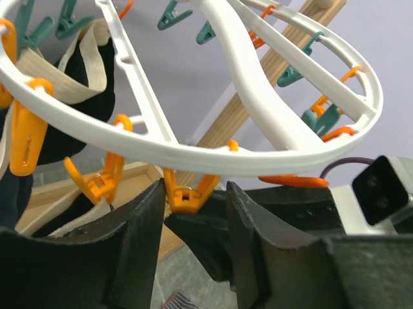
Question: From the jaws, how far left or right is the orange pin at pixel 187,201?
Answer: Left by 0.5cm.

